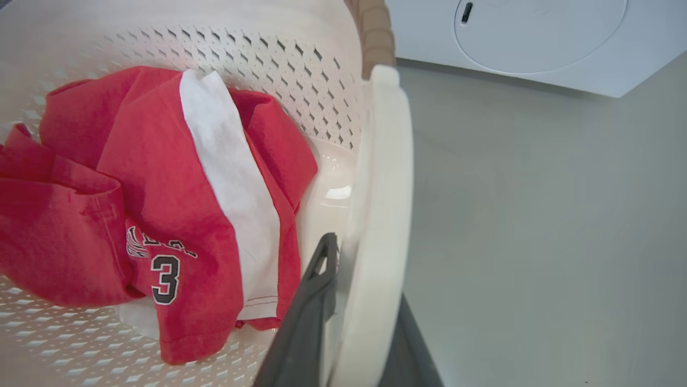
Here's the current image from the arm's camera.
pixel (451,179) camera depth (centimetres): 23.3
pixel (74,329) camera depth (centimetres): 16.1
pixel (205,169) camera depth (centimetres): 15.9
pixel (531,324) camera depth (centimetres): 20.5
